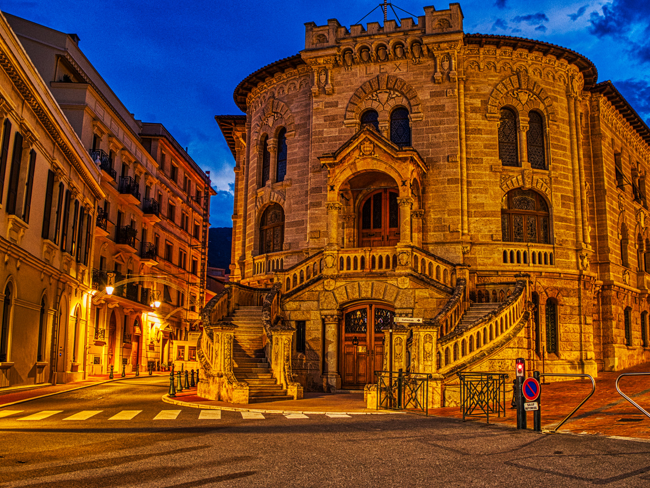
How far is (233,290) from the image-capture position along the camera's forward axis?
26.9m

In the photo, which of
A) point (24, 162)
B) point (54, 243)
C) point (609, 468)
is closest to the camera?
point (609, 468)

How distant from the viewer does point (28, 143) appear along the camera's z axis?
953 inches

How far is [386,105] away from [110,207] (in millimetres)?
21529

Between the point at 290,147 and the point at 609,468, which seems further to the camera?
the point at 290,147

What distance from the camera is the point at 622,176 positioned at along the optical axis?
32565 millimetres

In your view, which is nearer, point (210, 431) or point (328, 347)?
point (210, 431)

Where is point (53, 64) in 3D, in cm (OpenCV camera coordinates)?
(-1444, -956, 3650)

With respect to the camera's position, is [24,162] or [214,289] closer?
[24,162]

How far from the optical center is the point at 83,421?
48.1 ft

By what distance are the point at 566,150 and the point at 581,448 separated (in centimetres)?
2010

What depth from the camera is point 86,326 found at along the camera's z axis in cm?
3393

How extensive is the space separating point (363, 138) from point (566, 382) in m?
11.6

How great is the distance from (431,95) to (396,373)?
13.2m

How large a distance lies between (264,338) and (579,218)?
547 inches

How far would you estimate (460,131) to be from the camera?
87.8 feet

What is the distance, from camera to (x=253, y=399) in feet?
66.1

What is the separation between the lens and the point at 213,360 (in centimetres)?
2168

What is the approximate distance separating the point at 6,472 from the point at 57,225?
22.1 m

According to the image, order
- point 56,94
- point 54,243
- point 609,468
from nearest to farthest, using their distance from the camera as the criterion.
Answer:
point 609,468 → point 54,243 → point 56,94

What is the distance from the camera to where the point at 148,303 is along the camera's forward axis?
154 ft

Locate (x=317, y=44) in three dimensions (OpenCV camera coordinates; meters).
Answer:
(-0.31, -8.62, 29.10)

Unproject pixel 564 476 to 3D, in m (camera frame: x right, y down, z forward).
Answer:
(2.92, 2.83, 8.24)
